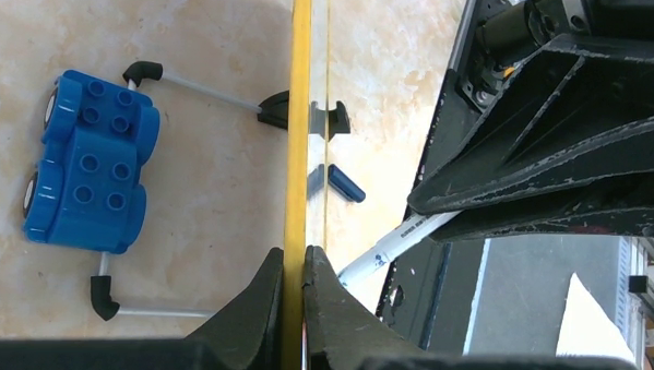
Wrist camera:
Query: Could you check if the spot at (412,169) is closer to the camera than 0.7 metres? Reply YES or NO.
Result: YES
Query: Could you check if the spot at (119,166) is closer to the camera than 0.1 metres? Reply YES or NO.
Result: NO
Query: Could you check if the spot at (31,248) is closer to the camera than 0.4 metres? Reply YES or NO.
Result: YES
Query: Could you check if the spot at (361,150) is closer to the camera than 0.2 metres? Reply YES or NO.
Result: NO
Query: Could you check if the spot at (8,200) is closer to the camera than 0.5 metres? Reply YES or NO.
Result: YES
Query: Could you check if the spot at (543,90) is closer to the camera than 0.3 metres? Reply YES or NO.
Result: YES
